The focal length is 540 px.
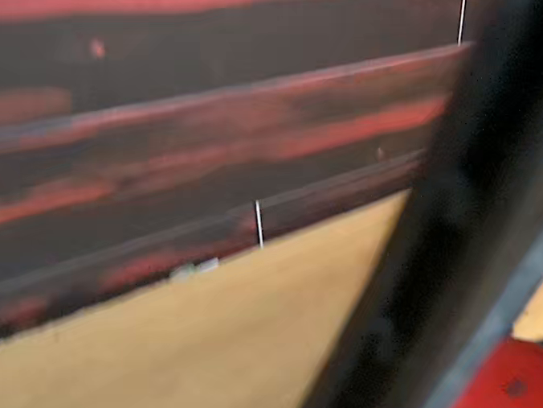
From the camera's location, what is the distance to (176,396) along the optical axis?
0.418 meters

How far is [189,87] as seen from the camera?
455 mm

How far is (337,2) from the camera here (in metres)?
0.464

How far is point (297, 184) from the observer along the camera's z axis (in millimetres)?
539

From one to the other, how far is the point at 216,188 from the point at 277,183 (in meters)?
0.055

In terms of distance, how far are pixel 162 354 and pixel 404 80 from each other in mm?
307

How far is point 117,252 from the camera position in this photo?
1.642 ft

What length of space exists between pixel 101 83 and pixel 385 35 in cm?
22.8

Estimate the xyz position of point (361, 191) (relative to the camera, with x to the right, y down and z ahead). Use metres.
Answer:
(0.094, -0.013, 0.576)

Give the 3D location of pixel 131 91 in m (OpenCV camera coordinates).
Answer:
(-0.088, -0.073, 0.440)

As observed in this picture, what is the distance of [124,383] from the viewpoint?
43.5 cm

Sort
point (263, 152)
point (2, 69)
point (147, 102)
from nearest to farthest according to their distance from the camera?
point (2, 69)
point (147, 102)
point (263, 152)

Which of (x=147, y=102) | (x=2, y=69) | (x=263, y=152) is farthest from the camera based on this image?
(x=263, y=152)

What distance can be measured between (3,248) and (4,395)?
92 millimetres

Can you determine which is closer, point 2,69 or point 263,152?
point 2,69

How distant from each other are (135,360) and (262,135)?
0.189 metres

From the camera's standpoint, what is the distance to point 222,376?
0.425 metres

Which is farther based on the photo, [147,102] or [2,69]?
[147,102]

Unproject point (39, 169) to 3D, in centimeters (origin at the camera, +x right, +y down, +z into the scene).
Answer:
(-14.3, -2.1, 44.5)

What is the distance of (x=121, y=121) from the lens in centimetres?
44.9

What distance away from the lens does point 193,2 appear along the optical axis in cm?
42.4

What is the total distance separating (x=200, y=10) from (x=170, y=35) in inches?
1.03
